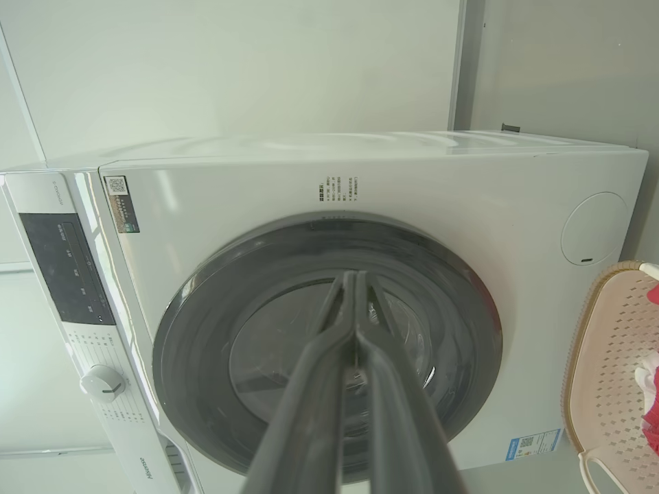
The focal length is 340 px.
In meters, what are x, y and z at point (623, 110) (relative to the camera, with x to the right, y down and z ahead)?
(0.450, -0.213, 0.477)

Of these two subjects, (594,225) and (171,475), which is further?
(171,475)

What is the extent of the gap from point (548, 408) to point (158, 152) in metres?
0.766

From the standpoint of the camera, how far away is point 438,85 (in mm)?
948

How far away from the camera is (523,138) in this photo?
0.565m

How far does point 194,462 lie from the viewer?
58.1 cm

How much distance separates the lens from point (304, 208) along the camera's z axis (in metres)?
0.426

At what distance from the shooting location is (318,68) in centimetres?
94.0

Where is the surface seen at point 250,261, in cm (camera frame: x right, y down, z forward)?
(-9.4, 1.8, 42.3)

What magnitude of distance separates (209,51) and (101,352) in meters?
0.769

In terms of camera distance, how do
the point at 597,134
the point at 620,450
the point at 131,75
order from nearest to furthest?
the point at 620,450 → the point at 597,134 → the point at 131,75

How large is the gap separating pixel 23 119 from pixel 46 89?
11.8 cm

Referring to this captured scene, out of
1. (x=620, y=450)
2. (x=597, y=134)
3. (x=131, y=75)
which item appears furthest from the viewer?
(x=131, y=75)

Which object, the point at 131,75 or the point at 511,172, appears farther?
the point at 131,75

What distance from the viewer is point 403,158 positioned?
1.356 feet

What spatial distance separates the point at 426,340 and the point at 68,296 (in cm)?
51.0

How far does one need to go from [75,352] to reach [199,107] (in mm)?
698

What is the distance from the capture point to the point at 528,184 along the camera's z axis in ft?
1.395

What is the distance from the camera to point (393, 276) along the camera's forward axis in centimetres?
44.6

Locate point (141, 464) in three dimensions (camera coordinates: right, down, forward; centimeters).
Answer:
(-33.4, 38.7, 60.8)

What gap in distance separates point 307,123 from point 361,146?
55.2 centimetres

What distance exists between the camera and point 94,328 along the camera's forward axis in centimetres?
51.4

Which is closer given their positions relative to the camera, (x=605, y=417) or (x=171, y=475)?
(x=605, y=417)
